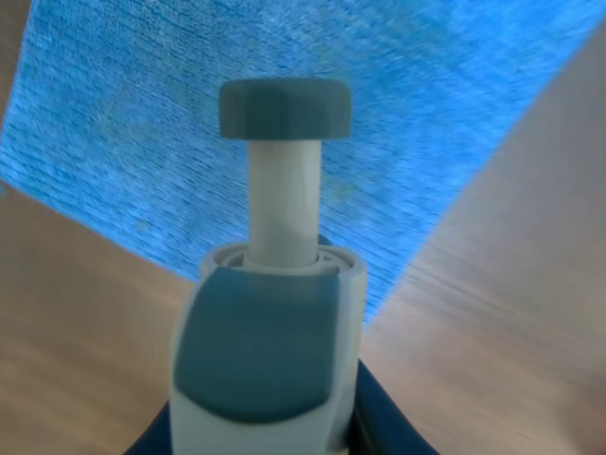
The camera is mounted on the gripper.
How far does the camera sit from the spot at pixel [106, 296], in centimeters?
Around 30.9 centimeters.

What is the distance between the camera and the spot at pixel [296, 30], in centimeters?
I'd say 24.4 centimeters.

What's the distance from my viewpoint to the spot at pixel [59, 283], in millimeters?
Roughly 304 millimeters.

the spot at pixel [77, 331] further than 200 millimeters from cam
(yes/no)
yes

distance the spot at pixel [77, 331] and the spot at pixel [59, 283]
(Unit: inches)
I'd say 1.8 inches.

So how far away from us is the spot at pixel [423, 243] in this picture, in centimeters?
It's roughly 29.6 centimeters from the lens.

